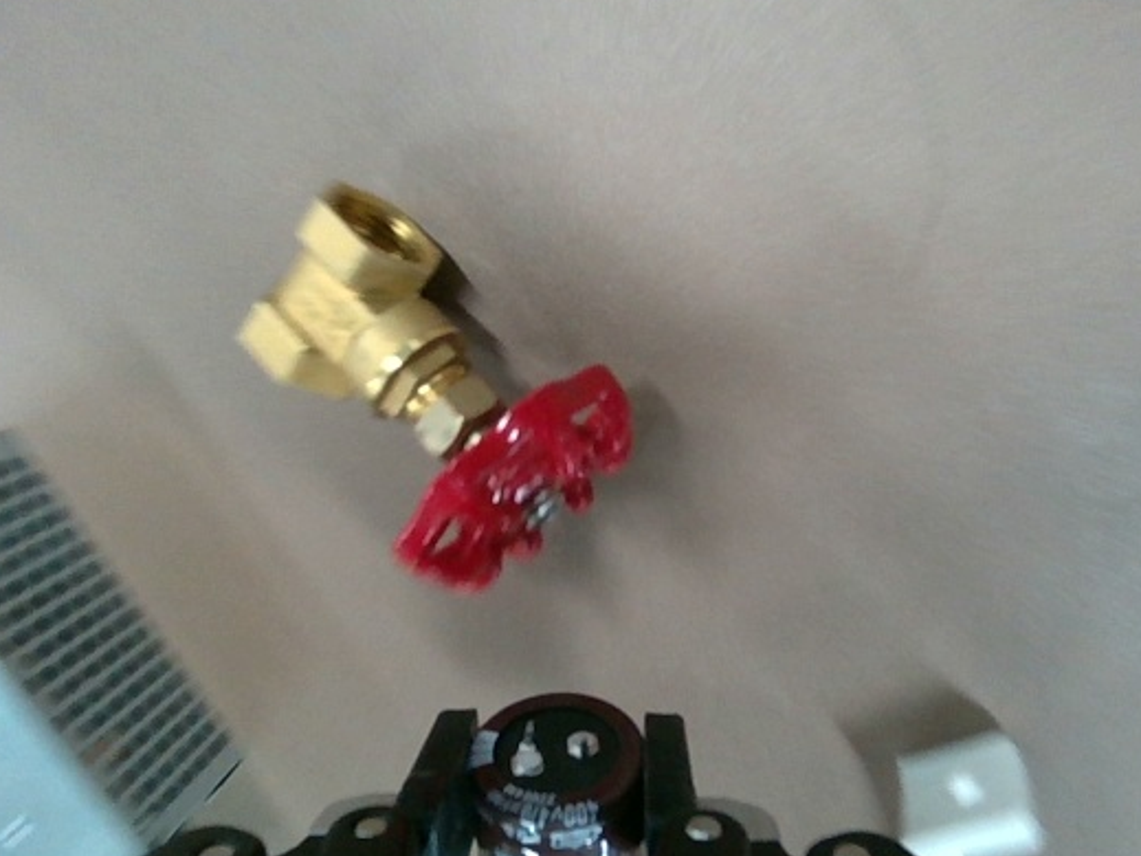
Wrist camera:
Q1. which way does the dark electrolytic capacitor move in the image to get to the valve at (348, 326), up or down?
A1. up

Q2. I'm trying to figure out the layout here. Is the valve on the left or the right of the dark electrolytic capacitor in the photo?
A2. left

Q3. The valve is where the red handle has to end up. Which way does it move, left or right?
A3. left

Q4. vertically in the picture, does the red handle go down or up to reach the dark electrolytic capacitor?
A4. down

